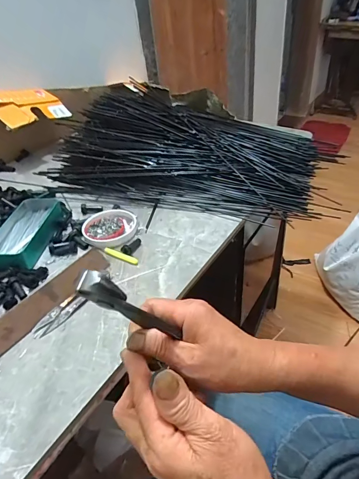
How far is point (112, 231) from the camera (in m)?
0.57
